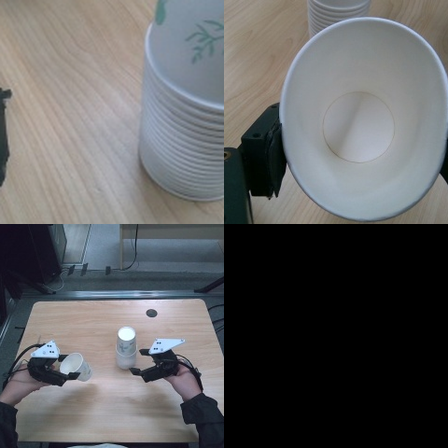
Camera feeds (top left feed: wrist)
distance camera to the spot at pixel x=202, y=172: 17.9 centimeters.
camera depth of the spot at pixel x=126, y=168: 22.4 centimeters.
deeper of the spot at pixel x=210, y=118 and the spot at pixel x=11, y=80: The spot at pixel x=11, y=80.
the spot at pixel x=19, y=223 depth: 20.6 centimeters.
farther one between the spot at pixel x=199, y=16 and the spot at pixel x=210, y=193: The spot at pixel x=210, y=193.
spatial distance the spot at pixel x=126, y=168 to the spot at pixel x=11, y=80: 11.8 centimeters.
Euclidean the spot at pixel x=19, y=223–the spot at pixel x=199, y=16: 16.0 centimeters.
